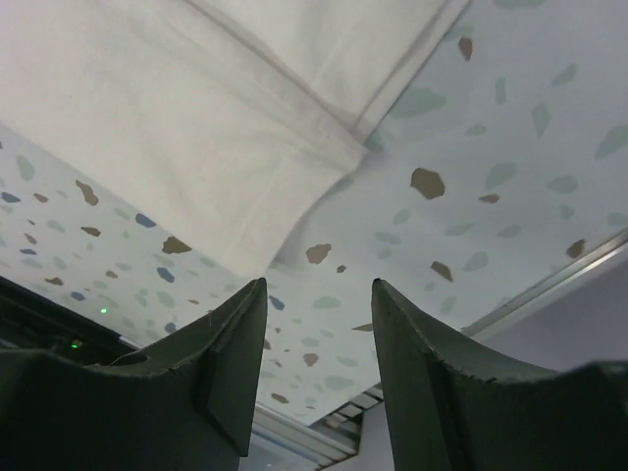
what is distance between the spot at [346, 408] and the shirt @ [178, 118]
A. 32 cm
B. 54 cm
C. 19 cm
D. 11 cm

A

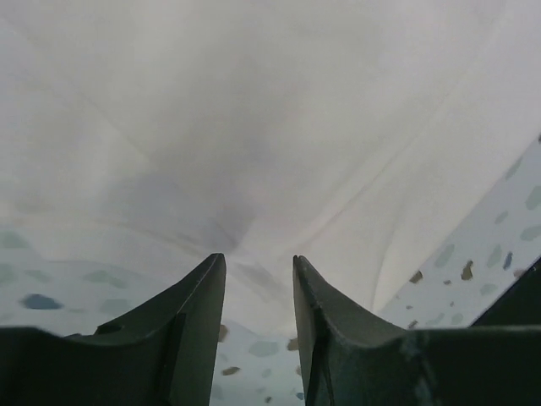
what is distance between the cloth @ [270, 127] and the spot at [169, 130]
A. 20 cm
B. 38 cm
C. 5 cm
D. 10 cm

C

